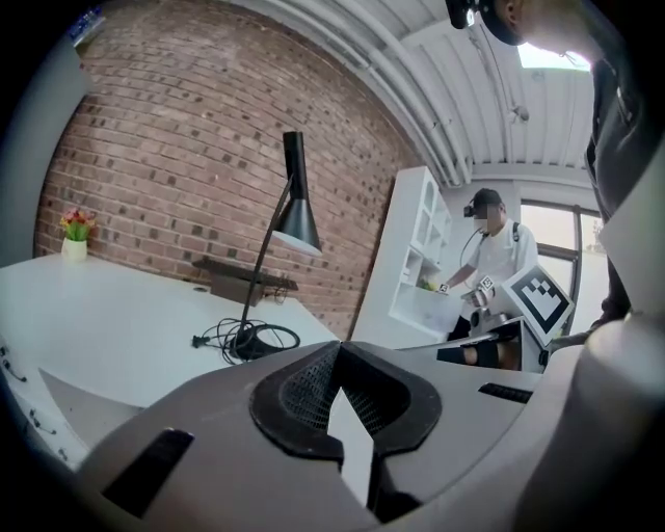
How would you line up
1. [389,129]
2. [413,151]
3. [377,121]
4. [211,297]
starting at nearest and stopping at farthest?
[211,297] < [377,121] < [389,129] < [413,151]

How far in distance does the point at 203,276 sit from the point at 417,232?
127.3 centimetres

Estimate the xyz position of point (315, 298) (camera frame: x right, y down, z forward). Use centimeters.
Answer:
(-13.1, 21.4, 98.9)

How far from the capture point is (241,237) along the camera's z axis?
0.665 m

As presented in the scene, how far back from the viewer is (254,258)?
0.720 m

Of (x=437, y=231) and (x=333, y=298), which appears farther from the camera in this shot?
(x=437, y=231)

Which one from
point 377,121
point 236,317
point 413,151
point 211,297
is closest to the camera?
point 236,317

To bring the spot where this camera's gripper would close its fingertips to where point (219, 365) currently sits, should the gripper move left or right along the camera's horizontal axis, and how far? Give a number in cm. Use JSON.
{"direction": "left", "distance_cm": 23.9}

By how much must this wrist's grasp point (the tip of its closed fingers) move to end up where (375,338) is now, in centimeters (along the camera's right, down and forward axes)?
(27.1, 45.9, 91.9)

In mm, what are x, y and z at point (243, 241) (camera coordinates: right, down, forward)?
(-434, -113, 674)

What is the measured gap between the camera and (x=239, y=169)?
1.934 ft

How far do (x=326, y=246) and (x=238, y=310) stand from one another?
2.025 feet

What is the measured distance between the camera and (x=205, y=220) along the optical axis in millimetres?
552

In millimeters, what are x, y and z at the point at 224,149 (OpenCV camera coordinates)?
(-498, -524, 522)

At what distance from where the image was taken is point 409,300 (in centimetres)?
116.0

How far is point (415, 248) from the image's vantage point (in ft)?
3.446

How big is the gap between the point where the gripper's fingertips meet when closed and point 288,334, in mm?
417

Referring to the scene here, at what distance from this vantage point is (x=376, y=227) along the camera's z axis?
121.3 cm

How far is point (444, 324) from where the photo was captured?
3.122ft

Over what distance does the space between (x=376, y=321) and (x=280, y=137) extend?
4.162ft

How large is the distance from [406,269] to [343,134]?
1.041 m

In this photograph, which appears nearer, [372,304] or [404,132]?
[372,304]

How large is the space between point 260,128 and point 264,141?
0.257 feet

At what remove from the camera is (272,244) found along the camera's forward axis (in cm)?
76.5

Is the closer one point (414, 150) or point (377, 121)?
point (377, 121)

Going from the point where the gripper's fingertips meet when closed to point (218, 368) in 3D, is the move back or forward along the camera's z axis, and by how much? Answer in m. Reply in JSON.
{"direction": "forward", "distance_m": 0.120}

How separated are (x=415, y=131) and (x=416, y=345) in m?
1.976
